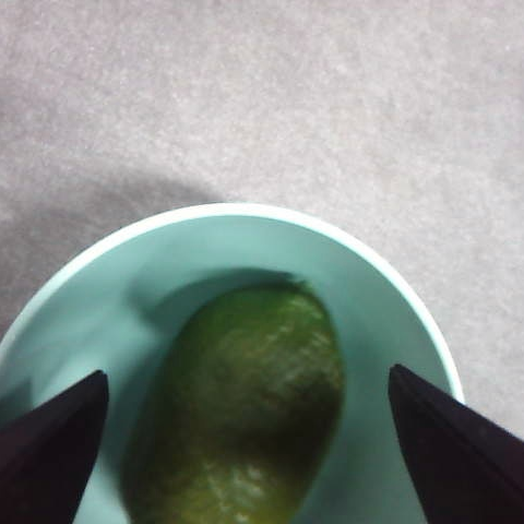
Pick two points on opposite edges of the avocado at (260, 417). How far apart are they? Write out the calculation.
True span ≈ 5.0 cm
Opposite edges: (155, 388), (331, 438)
Apparent span = √((331 − 155)² + (438 − 388)²) = 183 px
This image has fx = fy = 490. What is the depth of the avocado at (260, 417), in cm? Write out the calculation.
Depth = focal length × true span / apparent span = 490 × 5.0 / 183 = 13.4 cm
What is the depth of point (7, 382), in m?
0.115
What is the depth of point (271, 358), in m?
0.128
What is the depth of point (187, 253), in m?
0.147
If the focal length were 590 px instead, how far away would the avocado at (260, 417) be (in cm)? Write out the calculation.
Depth = focal length × true span / apparent span = 590 × 5.0 / 183 = 16.1 cm
